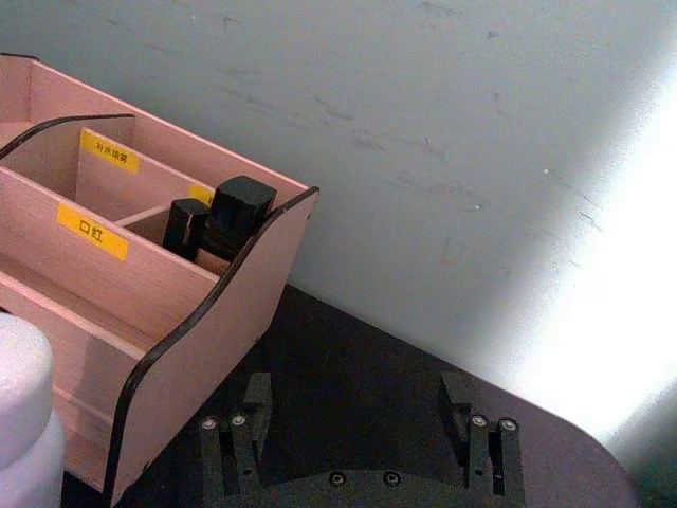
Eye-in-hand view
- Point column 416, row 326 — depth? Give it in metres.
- Looks like 0.437 m.
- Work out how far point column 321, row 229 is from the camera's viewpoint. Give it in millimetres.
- Around 429 mm.
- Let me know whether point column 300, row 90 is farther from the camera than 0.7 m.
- no
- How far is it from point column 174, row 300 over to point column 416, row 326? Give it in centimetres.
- I get 27.0 cm.
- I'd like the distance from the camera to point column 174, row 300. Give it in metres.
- Roughly 0.239 m.
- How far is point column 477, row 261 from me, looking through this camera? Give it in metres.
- Point column 477, row 261 sits about 0.396 m away.
